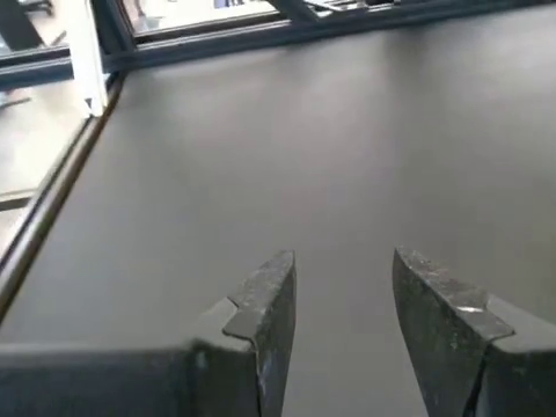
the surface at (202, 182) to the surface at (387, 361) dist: 18.2cm
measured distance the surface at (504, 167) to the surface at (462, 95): 10.1cm
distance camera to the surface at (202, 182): 28.6cm
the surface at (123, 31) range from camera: 44.4cm
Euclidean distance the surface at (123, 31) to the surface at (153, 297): 35.4cm
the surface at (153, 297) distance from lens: 21.6cm
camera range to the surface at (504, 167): 24.0cm
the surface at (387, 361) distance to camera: 16.5cm
